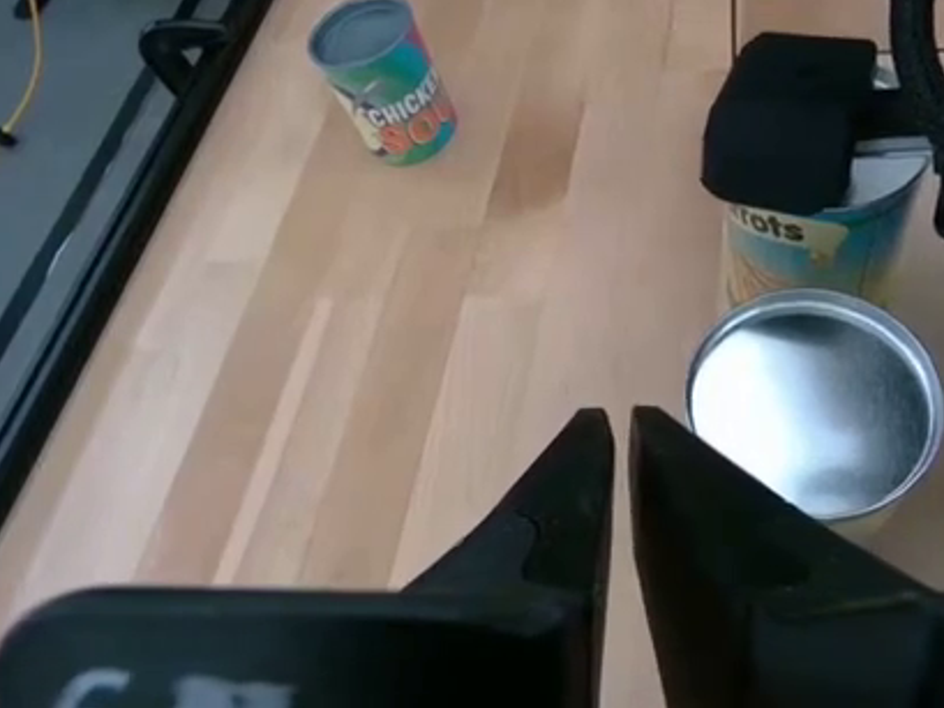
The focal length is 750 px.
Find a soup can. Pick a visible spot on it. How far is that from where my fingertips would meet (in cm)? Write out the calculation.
Where the fingertips would meet: at (613, 435), depth ≈ 11.0 cm
Soup can: at (365, 44), depth ≈ 44.7 cm
Ahead = object depth - fingertip depth = 44.7 - 11.0 = 33.7 cm
Right of the fingertips ≈ -11.7 cm
Down from the fingertips ≈ -17.5 cm
Distance = sqrt(ahead^2 + right^2 + down^2) = sqrt(33.7^2 + (-11.7)^2 + (-17.5)^2) = 39.7 cm
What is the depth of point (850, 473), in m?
0.194
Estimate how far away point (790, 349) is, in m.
0.216
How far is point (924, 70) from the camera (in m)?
0.147
